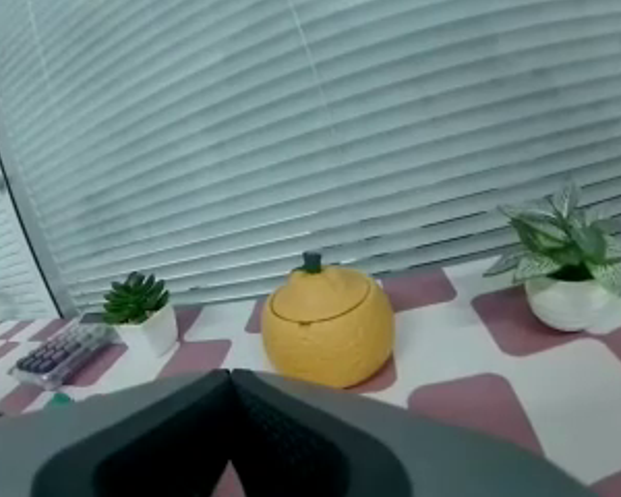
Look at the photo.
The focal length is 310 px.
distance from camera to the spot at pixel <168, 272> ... 16.8 in
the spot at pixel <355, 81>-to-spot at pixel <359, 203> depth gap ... 2.0 in
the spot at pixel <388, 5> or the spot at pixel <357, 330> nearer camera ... the spot at pixel <357, 330>
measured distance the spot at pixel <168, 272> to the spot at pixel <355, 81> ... 13.9 in
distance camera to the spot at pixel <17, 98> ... 13.5 in
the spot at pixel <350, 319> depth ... 7.8 in
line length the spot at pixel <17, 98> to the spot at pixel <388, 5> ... 22.8 in
